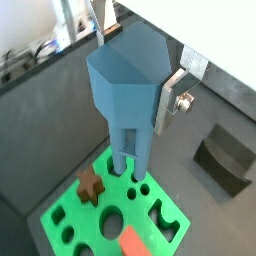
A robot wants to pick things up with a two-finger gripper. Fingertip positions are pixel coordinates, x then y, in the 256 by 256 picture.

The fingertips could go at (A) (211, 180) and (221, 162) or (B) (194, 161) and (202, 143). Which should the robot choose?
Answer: A

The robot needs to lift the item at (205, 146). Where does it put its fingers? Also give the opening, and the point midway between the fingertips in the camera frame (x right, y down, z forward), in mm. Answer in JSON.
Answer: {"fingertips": [[221, 188], [229, 166]], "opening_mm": 56, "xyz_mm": [249, 89, 384]}

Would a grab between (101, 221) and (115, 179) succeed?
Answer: No

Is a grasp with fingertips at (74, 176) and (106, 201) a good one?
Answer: Yes

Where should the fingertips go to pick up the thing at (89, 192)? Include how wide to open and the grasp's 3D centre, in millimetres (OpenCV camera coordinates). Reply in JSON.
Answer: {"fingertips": [[74, 200], [104, 175]], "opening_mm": 75, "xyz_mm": [-78, 97, 346]}

